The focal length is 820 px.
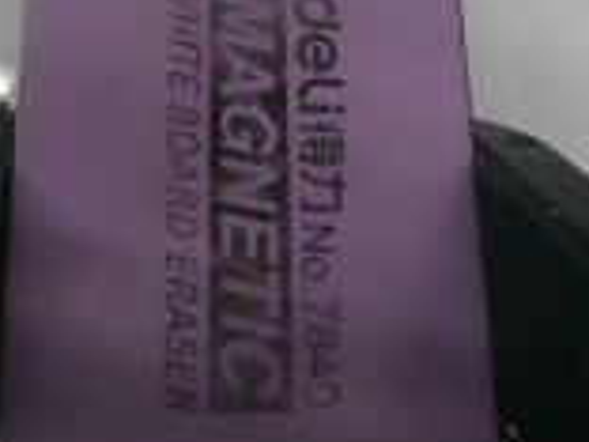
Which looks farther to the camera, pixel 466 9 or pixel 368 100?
pixel 466 9

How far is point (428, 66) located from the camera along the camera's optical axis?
0.278ft

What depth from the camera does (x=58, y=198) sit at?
75 mm

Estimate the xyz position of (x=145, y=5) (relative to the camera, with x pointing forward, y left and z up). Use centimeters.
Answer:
(7.8, 1.5, 2.1)

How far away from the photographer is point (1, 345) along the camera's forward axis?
2.93 inches

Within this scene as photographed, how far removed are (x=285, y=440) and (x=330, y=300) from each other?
0.013 m

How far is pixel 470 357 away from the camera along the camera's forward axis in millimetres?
82

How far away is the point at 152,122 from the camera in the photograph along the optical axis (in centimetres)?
7.7

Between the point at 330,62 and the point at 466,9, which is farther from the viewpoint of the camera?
the point at 466,9

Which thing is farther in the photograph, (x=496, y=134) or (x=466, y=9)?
(x=466, y=9)

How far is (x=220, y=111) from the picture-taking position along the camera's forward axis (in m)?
0.079

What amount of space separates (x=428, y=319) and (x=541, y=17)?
93mm

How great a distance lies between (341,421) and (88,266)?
27mm

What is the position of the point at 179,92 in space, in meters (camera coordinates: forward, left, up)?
(0.078, 0.011, 0.012)

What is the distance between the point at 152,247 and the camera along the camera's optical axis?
76 mm

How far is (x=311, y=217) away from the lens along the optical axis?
0.079 m

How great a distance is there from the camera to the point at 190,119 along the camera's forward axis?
78 millimetres

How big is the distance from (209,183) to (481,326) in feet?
0.095

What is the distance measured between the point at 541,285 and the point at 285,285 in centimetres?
2.2

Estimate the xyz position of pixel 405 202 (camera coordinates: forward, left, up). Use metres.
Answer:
(0.082, -0.010, 0.002)
